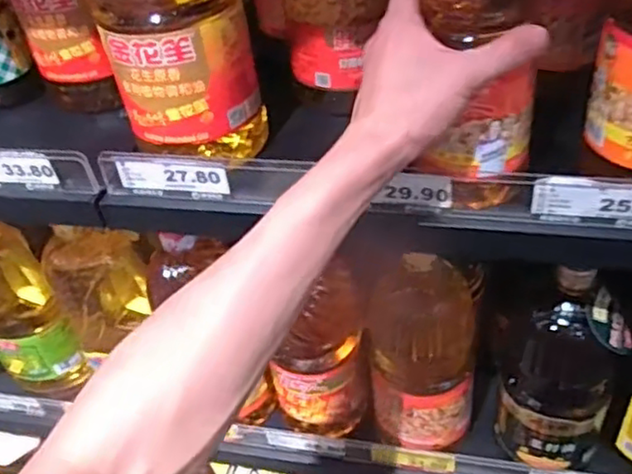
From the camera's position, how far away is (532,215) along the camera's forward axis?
1.495ft

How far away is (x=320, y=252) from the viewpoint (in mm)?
385

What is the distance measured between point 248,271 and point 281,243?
0.081 ft

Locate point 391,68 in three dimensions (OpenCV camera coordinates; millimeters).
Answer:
(46, -104, 399)

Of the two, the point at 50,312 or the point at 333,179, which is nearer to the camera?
the point at 333,179

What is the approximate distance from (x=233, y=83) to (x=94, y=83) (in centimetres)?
19.1

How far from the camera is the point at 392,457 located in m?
0.718

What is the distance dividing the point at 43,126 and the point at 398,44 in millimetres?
429

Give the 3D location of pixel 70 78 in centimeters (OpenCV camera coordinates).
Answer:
(-22.7, -14.8, 61.3)

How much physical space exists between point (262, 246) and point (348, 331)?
316 mm

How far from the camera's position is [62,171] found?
533 mm

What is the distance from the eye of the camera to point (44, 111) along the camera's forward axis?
0.668 metres

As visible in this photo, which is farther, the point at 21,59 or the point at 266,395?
the point at 266,395

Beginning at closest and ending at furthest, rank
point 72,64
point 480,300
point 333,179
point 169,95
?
point 333,179 → point 169,95 → point 72,64 → point 480,300

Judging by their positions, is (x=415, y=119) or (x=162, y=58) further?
(x=162, y=58)

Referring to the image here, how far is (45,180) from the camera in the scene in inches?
21.33

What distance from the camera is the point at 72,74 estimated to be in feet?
1.995

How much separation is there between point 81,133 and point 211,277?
36.2 cm

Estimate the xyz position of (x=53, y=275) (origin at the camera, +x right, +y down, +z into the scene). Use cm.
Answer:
(-28.5, 4.1, 72.1)

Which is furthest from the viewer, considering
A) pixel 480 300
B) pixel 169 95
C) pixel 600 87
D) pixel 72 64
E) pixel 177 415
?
pixel 480 300

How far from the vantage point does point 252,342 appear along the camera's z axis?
0.367m

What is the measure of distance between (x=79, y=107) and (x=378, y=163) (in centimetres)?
37.7

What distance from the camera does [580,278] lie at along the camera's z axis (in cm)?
55.1
